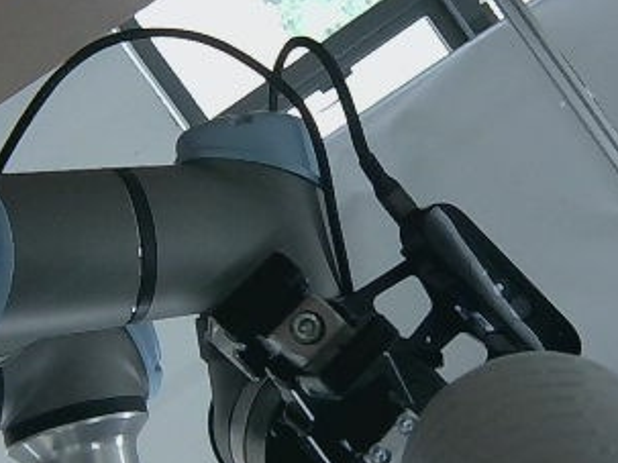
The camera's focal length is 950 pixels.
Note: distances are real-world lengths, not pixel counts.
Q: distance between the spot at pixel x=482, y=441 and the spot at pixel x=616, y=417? about 2.5 cm
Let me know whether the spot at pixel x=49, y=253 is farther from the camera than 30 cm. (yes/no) yes
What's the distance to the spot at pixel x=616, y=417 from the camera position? about 17.1 cm
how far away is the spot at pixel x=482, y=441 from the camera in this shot about 17.3 cm
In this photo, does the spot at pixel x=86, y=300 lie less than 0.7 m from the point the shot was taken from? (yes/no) yes
